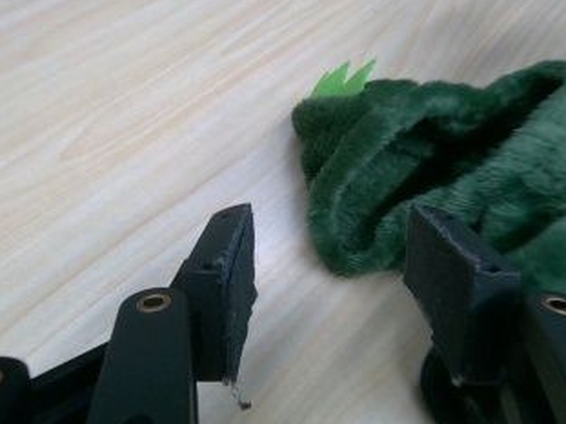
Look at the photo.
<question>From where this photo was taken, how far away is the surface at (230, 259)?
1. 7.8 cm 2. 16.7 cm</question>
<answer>1. 7.8 cm</answer>
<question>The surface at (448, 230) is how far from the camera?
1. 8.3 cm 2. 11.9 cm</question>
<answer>1. 8.3 cm</answer>
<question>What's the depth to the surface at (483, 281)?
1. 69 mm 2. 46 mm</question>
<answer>1. 69 mm</answer>
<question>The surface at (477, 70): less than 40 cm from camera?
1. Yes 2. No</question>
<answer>1. Yes</answer>
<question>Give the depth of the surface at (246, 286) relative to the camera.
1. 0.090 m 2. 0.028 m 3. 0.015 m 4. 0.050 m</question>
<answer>1. 0.090 m</answer>
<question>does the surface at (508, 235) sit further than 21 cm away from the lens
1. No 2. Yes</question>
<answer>1. No</answer>
